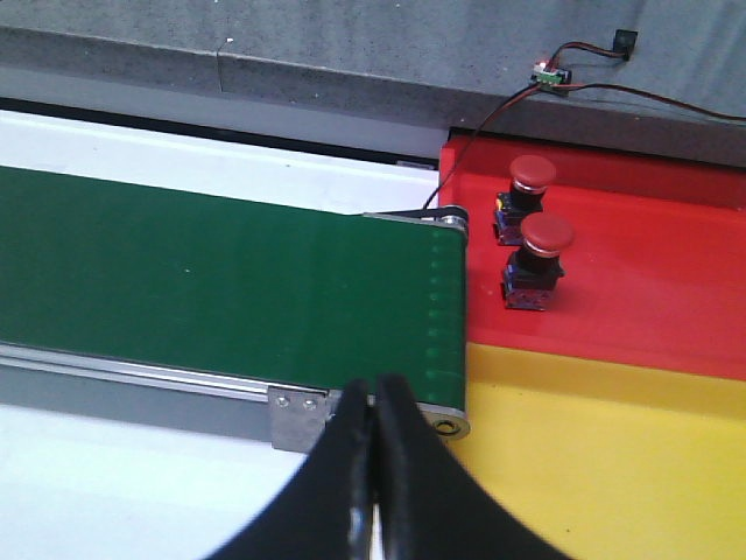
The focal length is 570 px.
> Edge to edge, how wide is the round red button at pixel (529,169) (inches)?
The true width of the round red button at pixel (529,169) is 1.4 inches.
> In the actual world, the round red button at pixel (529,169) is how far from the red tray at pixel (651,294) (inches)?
The direct distance between the round red button at pixel (529,169) and the red tray at pixel (651,294) works out to 5.8 inches.
